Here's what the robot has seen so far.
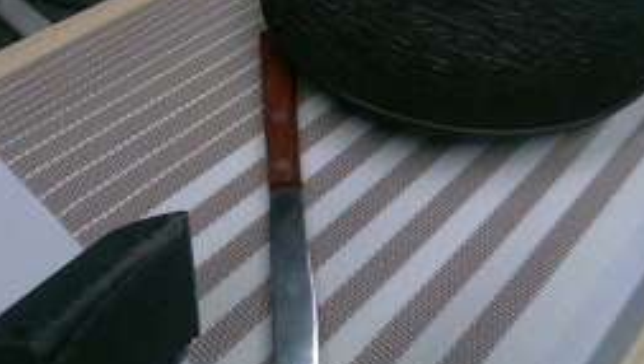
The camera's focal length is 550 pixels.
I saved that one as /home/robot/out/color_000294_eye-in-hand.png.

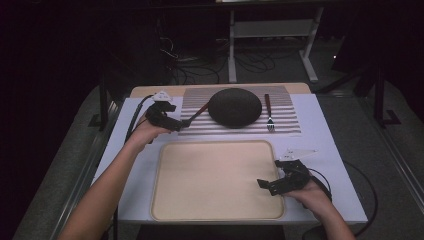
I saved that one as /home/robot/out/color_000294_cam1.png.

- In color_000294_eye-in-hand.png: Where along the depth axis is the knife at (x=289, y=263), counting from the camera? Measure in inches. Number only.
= 8.1
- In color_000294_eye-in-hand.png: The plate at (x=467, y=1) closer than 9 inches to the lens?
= nope
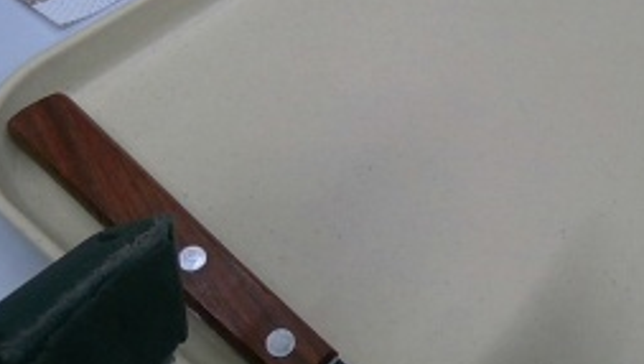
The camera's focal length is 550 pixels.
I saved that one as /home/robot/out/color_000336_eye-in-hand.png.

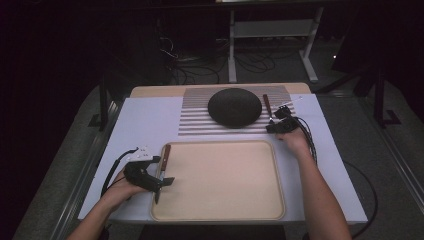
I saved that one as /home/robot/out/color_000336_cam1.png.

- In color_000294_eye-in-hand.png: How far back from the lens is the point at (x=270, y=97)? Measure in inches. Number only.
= 10.0
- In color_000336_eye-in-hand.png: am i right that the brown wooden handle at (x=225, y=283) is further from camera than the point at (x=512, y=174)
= nope
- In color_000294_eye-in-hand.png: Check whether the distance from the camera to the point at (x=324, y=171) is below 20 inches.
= yep
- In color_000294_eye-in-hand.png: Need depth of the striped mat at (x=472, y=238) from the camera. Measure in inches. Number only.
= 8.4
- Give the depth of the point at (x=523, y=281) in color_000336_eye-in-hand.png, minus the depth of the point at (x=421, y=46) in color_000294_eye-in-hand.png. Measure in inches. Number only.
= -5.4
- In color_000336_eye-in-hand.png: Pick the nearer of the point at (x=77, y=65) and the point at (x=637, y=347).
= point at (x=637, y=347)
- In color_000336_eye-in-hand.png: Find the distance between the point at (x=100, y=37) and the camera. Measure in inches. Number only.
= 6.5
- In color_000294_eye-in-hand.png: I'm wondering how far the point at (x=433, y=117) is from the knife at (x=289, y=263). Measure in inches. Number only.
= 3.2
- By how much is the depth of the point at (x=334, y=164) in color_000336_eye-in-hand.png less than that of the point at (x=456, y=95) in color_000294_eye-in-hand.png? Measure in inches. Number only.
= 3.5
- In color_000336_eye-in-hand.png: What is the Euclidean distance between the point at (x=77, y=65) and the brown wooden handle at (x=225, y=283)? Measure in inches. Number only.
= 3.2
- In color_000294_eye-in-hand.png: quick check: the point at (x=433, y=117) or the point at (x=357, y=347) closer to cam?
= point at (x=357, y=347)
